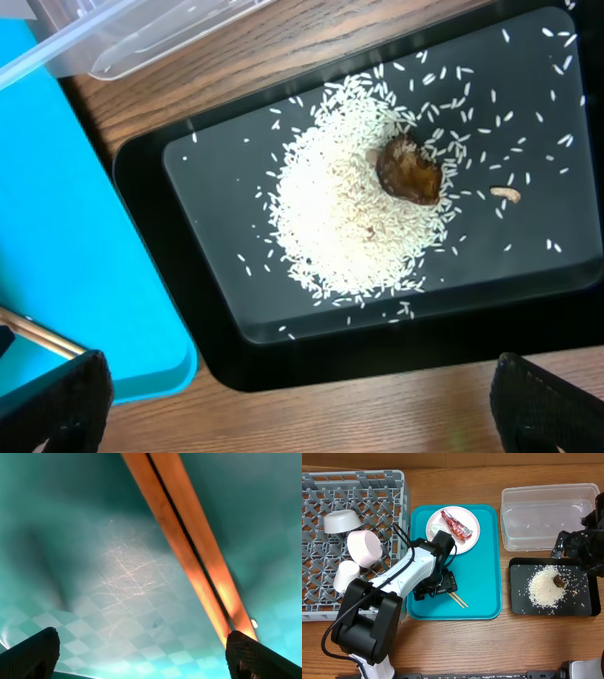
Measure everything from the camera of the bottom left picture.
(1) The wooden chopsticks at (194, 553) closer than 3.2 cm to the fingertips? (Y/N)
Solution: N
